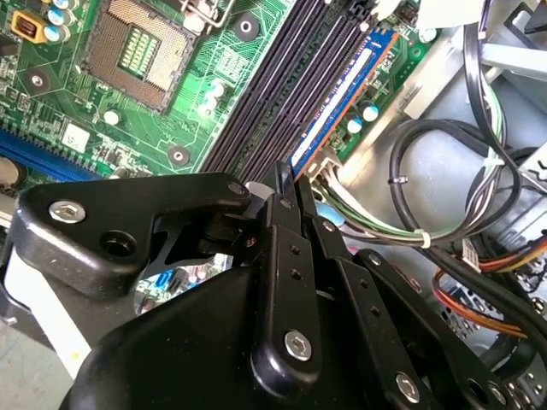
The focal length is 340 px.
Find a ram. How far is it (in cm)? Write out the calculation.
Pixel: (342, 99)
Endpoints: (293, 170), (385, 32)
Size in the image = sqrt((385 - 293)^2 + (170 - 32)^2) = 166 px
Physical size ≈ 7.6 cm
Depth = focal length * physical size / size in the image = 340 * 7.6 / 166 = 15.6 cm
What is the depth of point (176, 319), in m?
0.064
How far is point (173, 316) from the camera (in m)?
0.065
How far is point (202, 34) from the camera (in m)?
0.158
